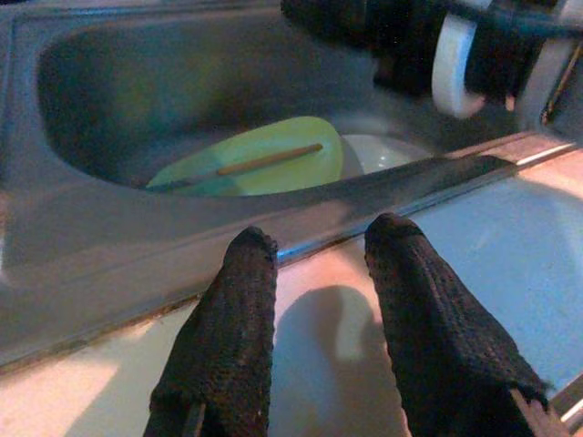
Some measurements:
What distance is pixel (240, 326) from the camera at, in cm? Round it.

Looks like 7 cm.

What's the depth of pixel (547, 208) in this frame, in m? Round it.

Looks like 0.16 m.

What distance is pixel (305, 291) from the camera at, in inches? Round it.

Its depth is about 5 in.

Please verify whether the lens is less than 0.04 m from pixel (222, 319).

no

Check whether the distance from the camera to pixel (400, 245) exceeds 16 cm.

no

